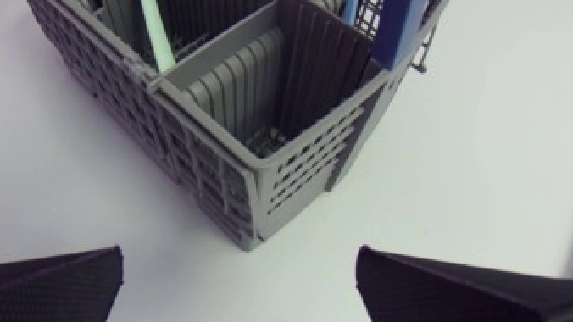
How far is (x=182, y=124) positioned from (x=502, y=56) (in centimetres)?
34.4

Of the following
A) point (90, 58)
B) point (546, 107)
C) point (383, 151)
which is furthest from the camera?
point (546, 107)

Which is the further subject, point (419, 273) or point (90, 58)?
point (90, 58)

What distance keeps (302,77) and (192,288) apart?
131 mm

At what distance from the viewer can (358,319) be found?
0.687 feet

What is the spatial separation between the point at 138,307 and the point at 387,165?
0.605 ft

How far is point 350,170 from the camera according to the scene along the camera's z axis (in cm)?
25.5

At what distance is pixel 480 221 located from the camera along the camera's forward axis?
0.248 m

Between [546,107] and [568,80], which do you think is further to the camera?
[568,80]

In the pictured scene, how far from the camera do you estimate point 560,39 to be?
14.87 inches

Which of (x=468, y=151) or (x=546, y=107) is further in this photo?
(x=546, y=107)

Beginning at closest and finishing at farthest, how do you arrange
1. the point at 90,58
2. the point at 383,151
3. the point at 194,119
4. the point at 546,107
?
the point at 194,119 → the point at 90,58 → the point at 383,151 → the point at 546,107

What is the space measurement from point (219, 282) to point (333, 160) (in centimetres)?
9.5

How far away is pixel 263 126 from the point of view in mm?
229

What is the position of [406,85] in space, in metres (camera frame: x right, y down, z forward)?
(0.097, -0.060, 0.298)

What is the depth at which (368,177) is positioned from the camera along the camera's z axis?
25.5cm

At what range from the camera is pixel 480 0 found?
0.381m

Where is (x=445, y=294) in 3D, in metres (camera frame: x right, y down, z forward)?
(0.031, 0.025, 0.066)

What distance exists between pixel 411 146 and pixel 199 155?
178mm

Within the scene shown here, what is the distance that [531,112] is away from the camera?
0.306m

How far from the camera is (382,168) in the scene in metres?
0.259

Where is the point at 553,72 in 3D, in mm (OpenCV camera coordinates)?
(297, -95, 342)

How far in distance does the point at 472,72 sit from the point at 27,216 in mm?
376
